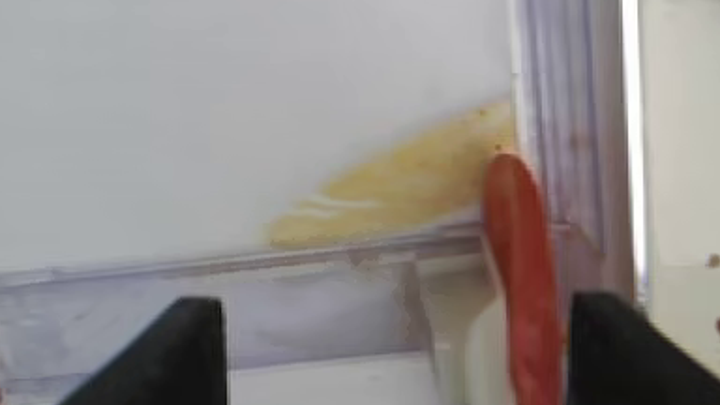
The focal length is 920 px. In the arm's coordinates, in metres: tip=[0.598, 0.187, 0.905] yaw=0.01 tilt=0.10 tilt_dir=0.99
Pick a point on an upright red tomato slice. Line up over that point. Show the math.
Upright red tomato slice: at (522, 364)
Where the gripper would land: (364, 121)
Gap right in the picture ≈ 0.033 m
Gap up in the picture ≈ -0.044 m
Picture right, in the arm's axes = (cos(yaw), sin(yaw)) = (cos(0.01), sin(0.01)) = (1.000, 0.010)
Picture up, in the arm's axes = (-sin(yaw), cos(yaw)) = (-0.010, 1.000)
Move = gap right × picture right + gap up × picture up = 0.033 × (1.000, 0.010) + (-0.044) × (-0.010, 1.000) = (0.033, -0.044) m
Goal = tip + move = (0.598, 0.187) + (0.033, -0.044) = (0.631, 0.143) m
Length of the move = √(0.033² + (-0.044)²) = 0.055 m
Lined up before moving (within 0.02 m)? 0.055 ≥ 0.02, so no
